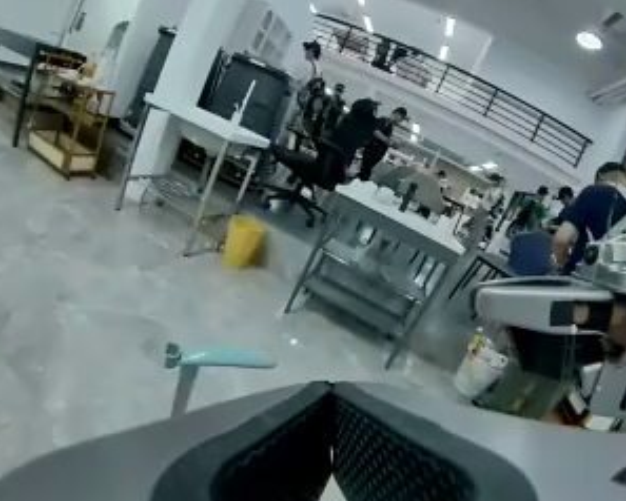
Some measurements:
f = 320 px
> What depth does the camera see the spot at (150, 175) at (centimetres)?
218.8 centimetres
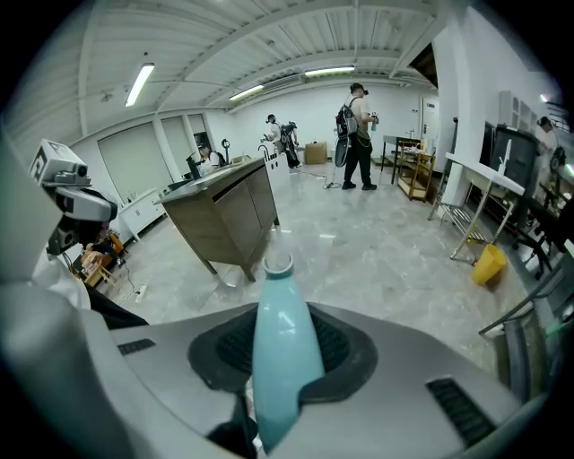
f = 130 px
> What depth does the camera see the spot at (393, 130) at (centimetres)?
285.1 centimetres
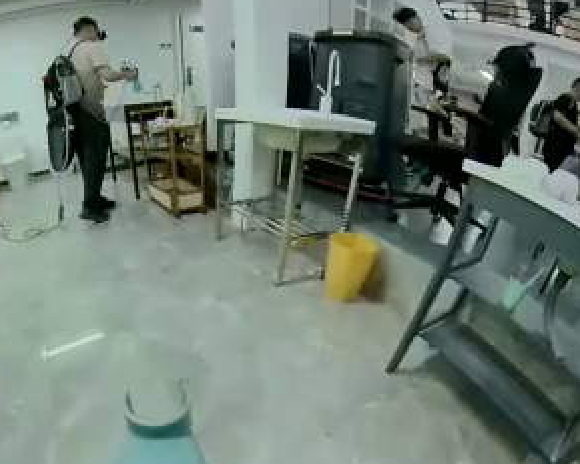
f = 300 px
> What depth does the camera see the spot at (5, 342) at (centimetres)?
86.6 centimetres
